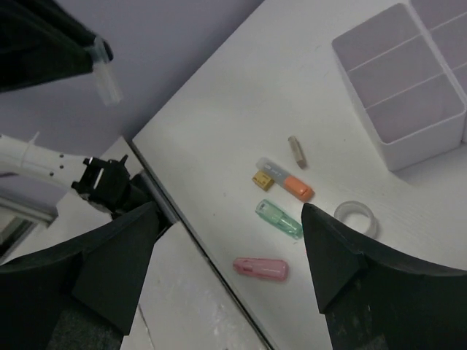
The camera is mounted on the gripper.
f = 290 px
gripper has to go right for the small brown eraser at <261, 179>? yes
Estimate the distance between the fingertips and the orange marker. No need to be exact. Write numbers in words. twenty-nine centimetres
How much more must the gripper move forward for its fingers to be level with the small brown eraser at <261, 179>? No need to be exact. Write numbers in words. twenty-two centimetres
